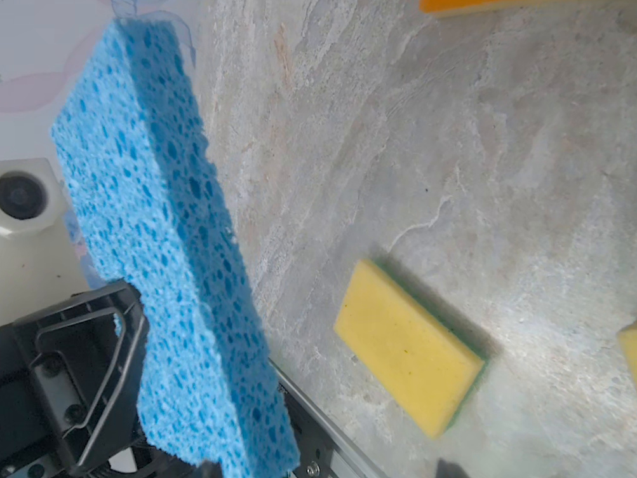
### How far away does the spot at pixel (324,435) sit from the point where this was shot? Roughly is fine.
42 centimeters

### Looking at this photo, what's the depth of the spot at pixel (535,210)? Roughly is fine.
25 centimeters

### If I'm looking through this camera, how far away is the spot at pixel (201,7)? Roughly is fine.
54 centimeters

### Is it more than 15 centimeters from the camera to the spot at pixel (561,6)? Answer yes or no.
Yes

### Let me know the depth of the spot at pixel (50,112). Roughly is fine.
53 centimeters

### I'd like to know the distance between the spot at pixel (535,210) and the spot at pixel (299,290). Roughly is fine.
25 centimeters

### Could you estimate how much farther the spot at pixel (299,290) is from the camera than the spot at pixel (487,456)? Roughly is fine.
15 centimeters

